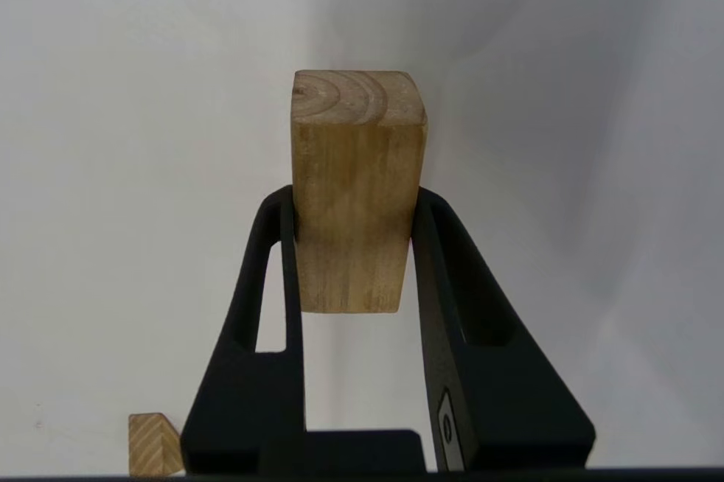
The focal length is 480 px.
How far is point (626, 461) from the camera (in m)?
0.22
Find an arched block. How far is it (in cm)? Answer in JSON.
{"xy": [355, 143], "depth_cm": 10.2}
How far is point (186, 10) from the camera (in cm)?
14.6
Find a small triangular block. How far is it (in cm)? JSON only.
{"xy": [154, 443], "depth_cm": 27.5}
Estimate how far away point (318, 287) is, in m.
0.12
